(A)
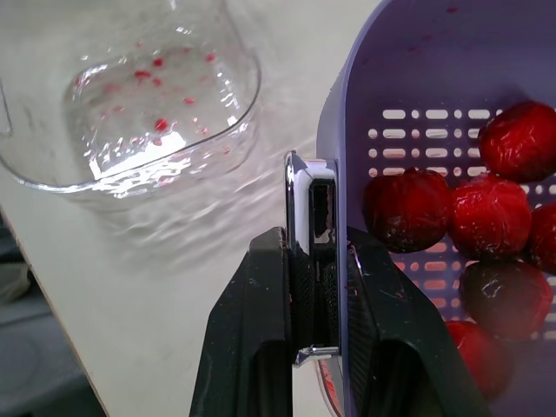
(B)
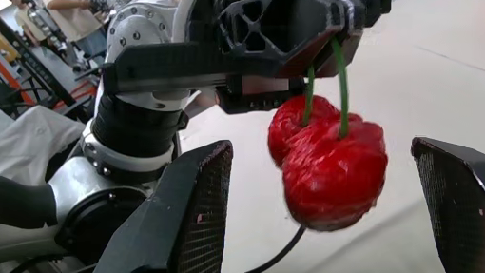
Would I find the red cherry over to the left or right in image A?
right

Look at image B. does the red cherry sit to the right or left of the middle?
right

